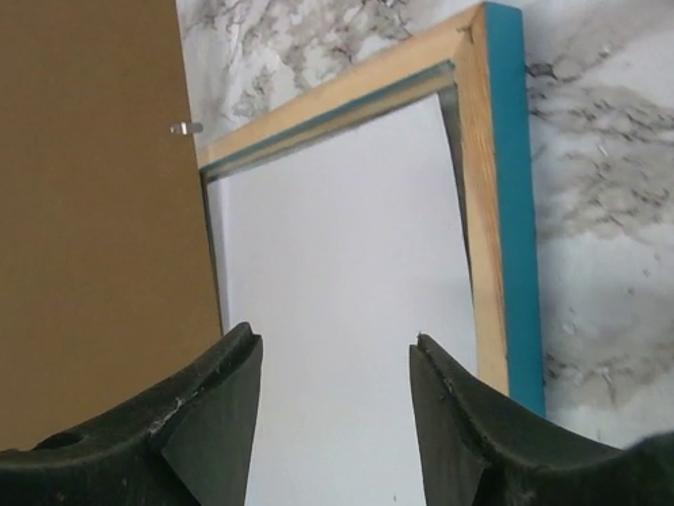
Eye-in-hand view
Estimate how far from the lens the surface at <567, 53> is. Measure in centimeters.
17.9 centimeters
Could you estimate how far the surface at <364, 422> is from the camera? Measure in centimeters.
30.2 centimeters
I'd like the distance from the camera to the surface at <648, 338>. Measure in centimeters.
16.2 centimeters
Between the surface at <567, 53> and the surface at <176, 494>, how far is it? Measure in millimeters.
177 millimeters
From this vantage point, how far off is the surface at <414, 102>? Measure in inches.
9.6 inches
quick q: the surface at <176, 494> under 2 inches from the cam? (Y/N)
N
